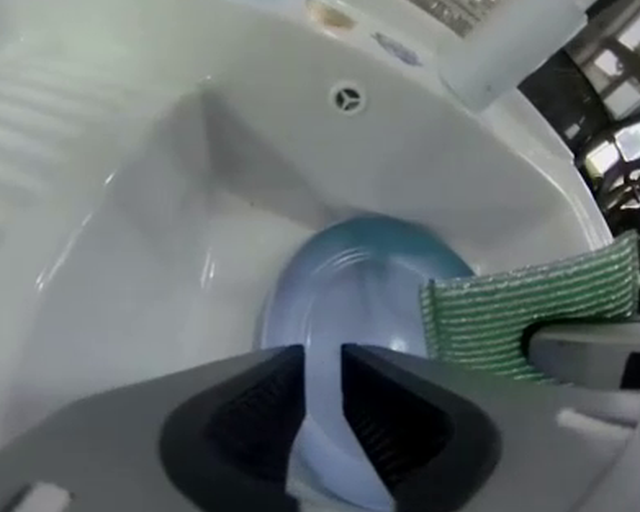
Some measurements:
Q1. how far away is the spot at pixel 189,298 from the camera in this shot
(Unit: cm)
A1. Approximately 16.1 cm

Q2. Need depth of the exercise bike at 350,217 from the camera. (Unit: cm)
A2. No exercise bike in view, so I can't say.

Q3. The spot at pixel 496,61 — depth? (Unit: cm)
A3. Approximately 11.4 cm

